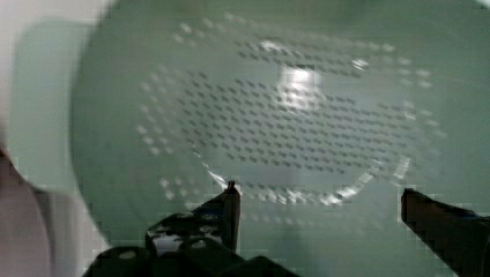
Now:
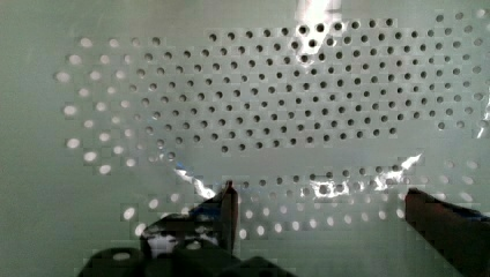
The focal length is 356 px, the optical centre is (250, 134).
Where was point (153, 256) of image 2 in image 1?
on the gripper
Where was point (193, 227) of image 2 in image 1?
on the gripper
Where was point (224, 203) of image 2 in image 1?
on the gripper
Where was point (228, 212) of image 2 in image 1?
on the gripper
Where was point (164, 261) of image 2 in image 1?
on the gripper
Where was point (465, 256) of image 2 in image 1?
on the gripper
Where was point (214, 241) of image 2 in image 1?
on the gripper
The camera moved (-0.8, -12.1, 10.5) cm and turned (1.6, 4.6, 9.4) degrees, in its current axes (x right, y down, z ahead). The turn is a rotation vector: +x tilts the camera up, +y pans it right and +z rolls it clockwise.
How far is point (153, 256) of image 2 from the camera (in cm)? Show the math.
Same point in image 1: it moves with the camera, so can't triangulate
Estimated depth ≈ 10.7 cm
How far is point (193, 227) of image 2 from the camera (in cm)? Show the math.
Same point in image 1: it moves with the camera, so can't triangulate
Estimated depth ≈ 11.6 cm
